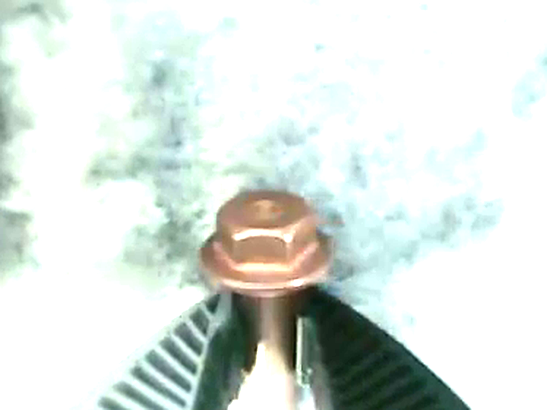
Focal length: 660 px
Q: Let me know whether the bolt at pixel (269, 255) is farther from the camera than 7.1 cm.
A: yes
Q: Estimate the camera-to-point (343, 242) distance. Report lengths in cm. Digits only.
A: 11.5
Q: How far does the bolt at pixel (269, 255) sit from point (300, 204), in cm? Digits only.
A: 1.1
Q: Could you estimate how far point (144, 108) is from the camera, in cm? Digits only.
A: 10.9
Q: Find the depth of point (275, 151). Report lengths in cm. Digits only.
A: 11.0
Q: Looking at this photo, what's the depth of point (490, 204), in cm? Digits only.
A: 10.9
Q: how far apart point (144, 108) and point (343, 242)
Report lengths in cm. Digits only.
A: 4.0
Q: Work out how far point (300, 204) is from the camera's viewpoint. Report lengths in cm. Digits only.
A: 10.9
